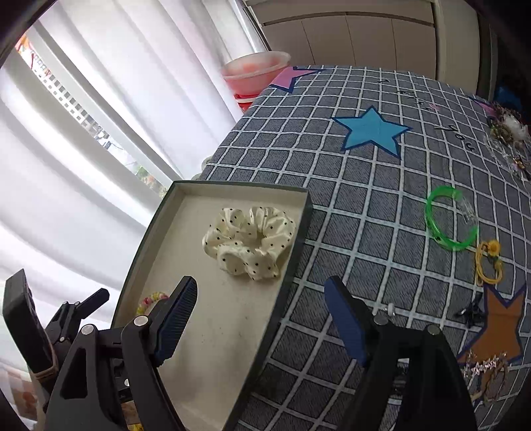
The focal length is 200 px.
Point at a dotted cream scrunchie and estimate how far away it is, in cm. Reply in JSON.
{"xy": [251, 253], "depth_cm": 16.9}
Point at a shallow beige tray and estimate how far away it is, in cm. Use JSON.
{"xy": [211, 371], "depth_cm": 17.5}
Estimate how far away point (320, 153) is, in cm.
25.8
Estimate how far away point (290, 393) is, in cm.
14.4
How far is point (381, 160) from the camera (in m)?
0.222
